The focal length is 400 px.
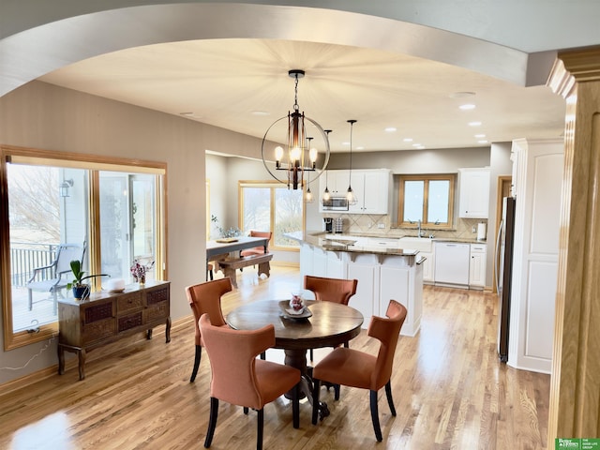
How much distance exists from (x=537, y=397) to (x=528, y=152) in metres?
2.24

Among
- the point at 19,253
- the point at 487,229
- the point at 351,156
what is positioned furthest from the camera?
the point at 351,156

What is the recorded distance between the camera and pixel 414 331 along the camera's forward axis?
5086mm

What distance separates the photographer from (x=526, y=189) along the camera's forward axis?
152 inches

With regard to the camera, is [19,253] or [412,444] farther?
[19,253]

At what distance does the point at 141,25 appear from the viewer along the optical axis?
5.38 ft

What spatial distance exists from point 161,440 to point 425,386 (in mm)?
2308

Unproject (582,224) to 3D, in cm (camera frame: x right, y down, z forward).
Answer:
(90, 0, 126)

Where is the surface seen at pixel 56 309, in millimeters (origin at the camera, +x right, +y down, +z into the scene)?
(-2469, 861, 4027)

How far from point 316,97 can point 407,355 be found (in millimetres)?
2951

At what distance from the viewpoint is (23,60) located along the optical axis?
6.15 feet

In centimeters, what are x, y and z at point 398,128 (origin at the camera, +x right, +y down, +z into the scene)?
(145, -141, 581)

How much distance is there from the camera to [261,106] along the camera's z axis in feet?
14.6

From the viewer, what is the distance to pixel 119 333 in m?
4.06

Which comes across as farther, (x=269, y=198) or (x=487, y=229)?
(x=269, y=198)

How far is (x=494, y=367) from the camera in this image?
13.5ft

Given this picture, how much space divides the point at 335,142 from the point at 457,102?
11.3 feet

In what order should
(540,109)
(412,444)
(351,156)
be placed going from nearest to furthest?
(412,444) → (540,109) → (351,156)

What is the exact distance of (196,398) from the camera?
11.2 ft

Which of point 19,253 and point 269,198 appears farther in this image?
point 269,198

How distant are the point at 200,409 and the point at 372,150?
6621 mm

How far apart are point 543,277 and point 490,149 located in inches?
172

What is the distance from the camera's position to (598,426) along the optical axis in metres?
1.28
